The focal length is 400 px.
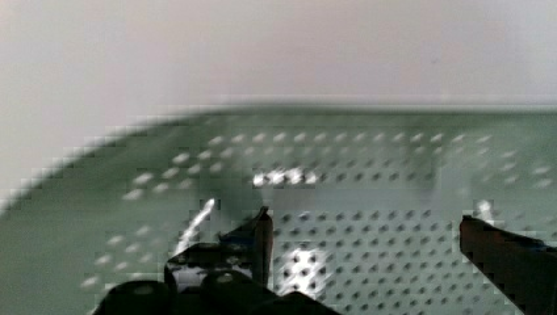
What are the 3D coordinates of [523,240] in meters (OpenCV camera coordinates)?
(0.078, 0.029, 0.133)

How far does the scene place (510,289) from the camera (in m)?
0.137

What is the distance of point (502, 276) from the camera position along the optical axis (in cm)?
14.2

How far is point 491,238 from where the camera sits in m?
0.148

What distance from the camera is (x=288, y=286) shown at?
0.637ft

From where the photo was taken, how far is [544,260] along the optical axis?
0.119 meters

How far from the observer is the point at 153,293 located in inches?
3.77

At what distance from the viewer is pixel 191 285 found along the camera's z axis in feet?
0.353

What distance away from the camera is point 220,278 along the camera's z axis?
102mm

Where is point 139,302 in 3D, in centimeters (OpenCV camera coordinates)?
(-3.3, 3.4, 9.3)

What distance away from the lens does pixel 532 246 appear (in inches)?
5.04
